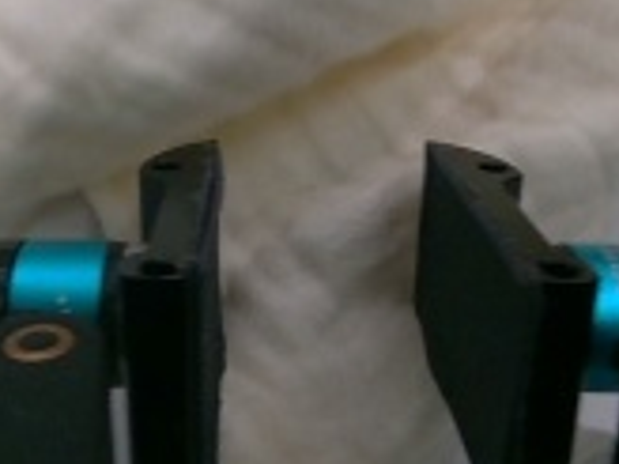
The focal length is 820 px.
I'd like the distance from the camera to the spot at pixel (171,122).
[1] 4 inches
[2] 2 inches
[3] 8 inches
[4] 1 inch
1
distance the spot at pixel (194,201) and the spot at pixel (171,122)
1 inch
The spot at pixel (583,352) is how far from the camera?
3 inches
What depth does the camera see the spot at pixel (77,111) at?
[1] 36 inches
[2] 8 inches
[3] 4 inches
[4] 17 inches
3
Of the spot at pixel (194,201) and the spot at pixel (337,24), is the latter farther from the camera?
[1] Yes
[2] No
1
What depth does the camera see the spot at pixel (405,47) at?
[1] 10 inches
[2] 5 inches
2
